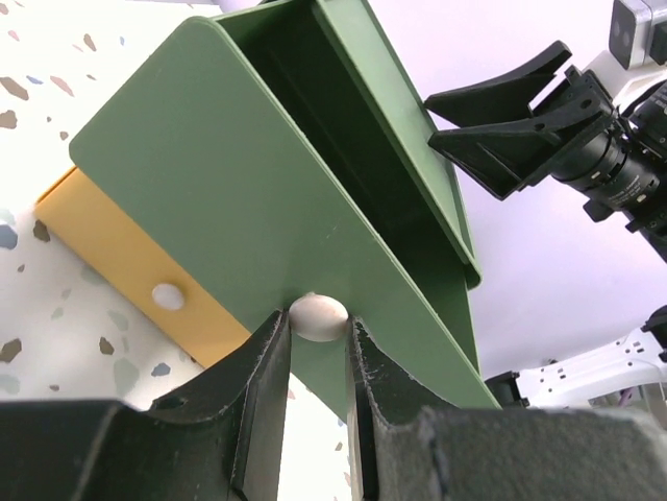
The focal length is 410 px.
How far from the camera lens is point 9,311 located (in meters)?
0.224

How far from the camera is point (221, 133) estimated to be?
110mm

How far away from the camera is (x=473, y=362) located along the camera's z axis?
18.3 cm

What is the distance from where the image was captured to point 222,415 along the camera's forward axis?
0.061 meters

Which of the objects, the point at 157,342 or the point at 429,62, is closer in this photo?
the point at 157,342

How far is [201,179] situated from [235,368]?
5.7 centimetres

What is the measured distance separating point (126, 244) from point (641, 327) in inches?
25.21

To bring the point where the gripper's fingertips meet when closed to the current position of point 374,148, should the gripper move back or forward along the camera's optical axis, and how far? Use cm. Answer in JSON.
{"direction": "forward", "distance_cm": 11.9}

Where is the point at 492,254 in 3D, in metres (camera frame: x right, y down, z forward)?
(0.319, 0.001, 0.849)

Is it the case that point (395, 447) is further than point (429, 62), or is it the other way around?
point (429, 62)

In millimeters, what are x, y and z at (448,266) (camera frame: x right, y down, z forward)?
(67, 8, 252)

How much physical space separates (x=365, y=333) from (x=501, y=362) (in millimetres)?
980

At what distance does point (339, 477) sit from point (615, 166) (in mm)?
388

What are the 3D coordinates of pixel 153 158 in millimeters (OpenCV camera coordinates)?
(-54, -28, 116)

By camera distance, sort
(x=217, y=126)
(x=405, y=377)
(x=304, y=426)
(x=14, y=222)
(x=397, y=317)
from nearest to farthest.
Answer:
(x=405, y=377) → (x=217, y=126) → (x=397, y=317) → (x=14, y=222) → (x=304, y=426)

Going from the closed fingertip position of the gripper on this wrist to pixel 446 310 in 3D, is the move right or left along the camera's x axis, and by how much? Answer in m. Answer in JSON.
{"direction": "right", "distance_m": 0.066}

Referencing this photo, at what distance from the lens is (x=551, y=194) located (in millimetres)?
765

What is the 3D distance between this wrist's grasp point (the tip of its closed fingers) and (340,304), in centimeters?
1.5

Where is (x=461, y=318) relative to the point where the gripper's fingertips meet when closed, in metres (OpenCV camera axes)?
(0.071, 0.009, 0.062)

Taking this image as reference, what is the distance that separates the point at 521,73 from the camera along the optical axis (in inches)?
13.86

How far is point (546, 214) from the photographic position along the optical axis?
786 mm

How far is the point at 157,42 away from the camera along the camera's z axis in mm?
456

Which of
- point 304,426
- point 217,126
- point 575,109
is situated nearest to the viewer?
point 217,126

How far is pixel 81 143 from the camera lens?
0.118m

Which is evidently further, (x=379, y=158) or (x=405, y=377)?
(x=379, y=158)

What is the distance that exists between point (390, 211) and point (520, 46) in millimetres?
543

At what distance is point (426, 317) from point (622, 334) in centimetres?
97.4
